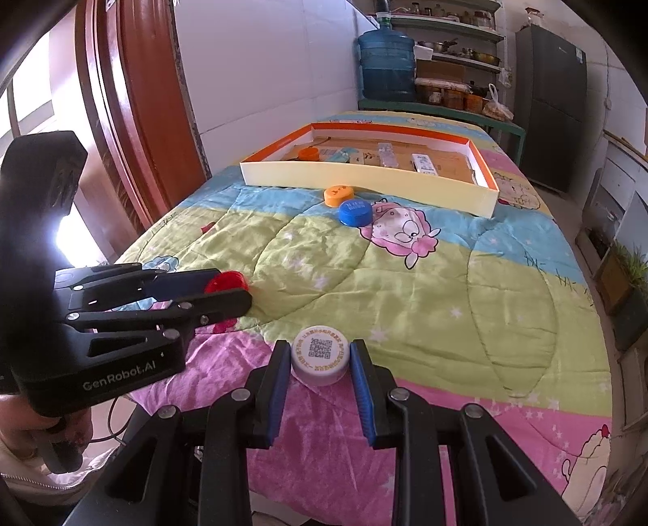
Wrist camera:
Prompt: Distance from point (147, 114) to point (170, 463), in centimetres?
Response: 36.9 cm

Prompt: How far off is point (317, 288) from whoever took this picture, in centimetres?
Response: 16.7 cm

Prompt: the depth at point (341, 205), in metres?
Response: 0.216 m

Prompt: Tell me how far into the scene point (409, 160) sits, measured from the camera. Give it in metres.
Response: 0.305 m

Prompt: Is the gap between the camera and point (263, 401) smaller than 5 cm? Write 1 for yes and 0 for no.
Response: 0

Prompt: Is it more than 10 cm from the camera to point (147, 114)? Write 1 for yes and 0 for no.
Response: 1

